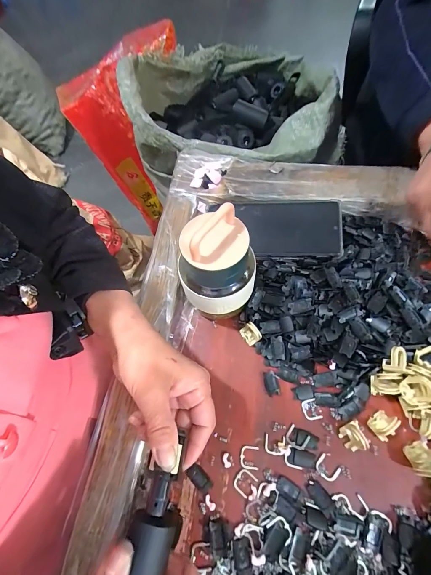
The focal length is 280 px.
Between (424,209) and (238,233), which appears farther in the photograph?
(424,209)

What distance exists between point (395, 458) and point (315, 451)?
0.070 meters

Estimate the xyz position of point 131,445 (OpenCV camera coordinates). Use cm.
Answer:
(-7.7, 14.6, 25.7)

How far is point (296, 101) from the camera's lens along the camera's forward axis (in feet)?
1.884

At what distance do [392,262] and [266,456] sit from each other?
9.82 inches

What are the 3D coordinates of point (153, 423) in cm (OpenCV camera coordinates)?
(-4.4, 9.6, 19.7)

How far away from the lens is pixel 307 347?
0.935 feet

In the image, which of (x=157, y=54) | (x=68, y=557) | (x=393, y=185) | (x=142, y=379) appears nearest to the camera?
(x=142, y=379)

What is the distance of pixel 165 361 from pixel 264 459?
0.457ft

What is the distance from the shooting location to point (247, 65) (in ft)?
2.081

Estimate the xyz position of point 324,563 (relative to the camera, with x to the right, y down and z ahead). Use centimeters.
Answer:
(8.4, 21.3, 21.5)

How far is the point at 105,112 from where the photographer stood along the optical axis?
2.311 ft

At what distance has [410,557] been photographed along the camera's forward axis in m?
0.221

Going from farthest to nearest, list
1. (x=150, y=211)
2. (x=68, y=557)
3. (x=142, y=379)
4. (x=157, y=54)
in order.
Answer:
(x=150, y=211)
(x=157, y=54)
(x=68, y=557)
(x=142, y=379)

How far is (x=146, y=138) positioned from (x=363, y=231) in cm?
36.9

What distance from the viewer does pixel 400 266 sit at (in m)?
0.318

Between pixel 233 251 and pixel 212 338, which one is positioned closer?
pixel 233 251

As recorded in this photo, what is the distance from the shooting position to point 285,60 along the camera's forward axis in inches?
24.50

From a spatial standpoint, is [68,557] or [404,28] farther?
[404,28]

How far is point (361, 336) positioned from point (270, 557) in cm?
20.1

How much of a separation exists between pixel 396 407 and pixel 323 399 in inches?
2.67

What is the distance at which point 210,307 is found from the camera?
0.280m

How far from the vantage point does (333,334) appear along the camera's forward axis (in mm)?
279
